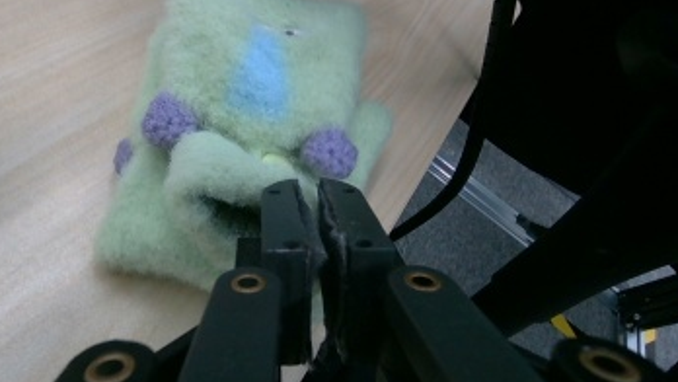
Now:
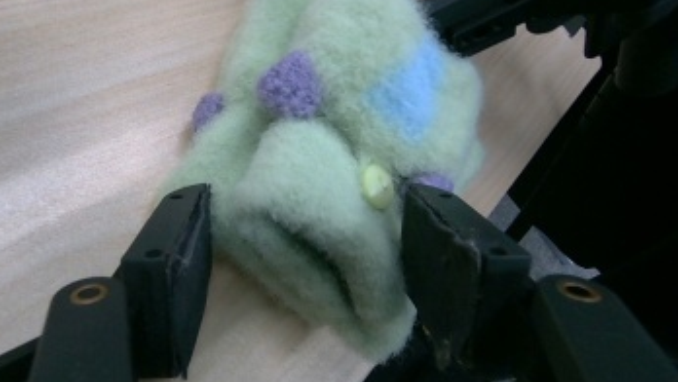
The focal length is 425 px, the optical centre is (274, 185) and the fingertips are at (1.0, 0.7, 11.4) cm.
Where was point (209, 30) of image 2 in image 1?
[120, 81]
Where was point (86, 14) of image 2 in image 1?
[5, 98]
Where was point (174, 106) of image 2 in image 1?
[98, 155]
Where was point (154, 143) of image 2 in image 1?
[85, 191]
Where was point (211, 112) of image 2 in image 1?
[126, 154]
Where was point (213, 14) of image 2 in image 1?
[122, 66]
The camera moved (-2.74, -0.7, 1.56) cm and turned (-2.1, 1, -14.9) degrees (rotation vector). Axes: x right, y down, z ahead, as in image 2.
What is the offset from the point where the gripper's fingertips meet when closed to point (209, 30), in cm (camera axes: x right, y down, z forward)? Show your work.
In image 1: (120, 81)
Lens distortion: small
With the camera's turn undone = (120, 81) rotated by (2.1, -1, 14.9) degrees = (144, 26)
Disparity in x = 144 - 209 = -65 px
Pixels from centre = 144 - 274 = -130 px
Depth = (focal length * move right - pixels from centre * move ahead) / disparity = (425 * (-2.74) - (-130) * 1.56) / (-65) = (-1164.5 - (-202.8)) / (-65) = -961.7 / (-65) = 14.8 cm
Right of the camera = (x - centre x) * depth / focal length = (209 - 274) * 14.8 / 425 = -2.3 cm
Down from the camera = (y - centre y) * depth / focal length = (30 - 185) * 14.8 / 425 = -5.4 cm
From the fingertips = (right, down, depth) - fingertips = (-2.3, -5.4, 14.8) - (1.0, 0.7, 11.4) = (-3.3, -6.1, 3.4) cm
If I closed now, would that point be between the fingertips? no
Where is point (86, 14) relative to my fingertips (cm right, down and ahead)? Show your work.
In image 1: (5, 98)
Lens distortion: small
With the camera's turn undone = (5, 98) rotated by (2.1, -1, 14.9) degrees = (26, 12)
Disparity in x = 26 - 86 = -60 px
Pixels from centre = 26 - 274 = -248 px
Depth = (focal length * move right - pixels from centre * move ahead) / disparity = (425 * (-2.74) - (-248) * 1.56) / (-60) = (-1164.5 - (-386.88)) / (-60) = -777.62 / (-60) = 13.0 cm
Right of the camera = (x - centre x) * depth / focal length = (86 - 274) * 13.0 / 425 = -5.8 cm
Down from the camera = (y - centre y) * depth / focal length = (14 - 185) * 13.0 / 425 = -5.2 cm
From the fingertips = (right, down, depth) - fingertips = (-5.8, -5.2, 13.0) - (1.0, 0.7, 11.4) = (-6.8, -5.9, 1.6) cm
If I closed now, would that point be between the fingertips? no
